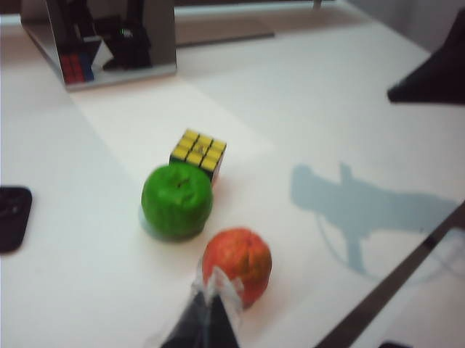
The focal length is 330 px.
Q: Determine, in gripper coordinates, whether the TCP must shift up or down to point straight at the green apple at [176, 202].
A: down
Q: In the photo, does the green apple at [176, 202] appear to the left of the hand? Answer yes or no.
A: yes
